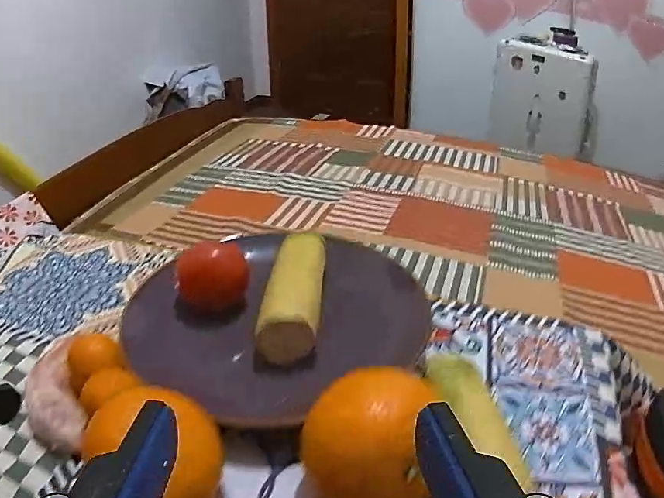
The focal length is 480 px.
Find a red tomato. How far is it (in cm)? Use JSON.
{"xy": [212, 276], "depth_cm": 30.0}
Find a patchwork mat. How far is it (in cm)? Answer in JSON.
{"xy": [462, 215], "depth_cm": 84.4}
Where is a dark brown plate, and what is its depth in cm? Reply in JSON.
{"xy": [369, 310], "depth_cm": 31.0}
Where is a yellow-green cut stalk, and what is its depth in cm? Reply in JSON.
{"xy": [292, 297], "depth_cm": 27.5}
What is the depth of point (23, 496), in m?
0.207
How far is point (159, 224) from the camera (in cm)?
86.2
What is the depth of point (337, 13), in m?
2.360
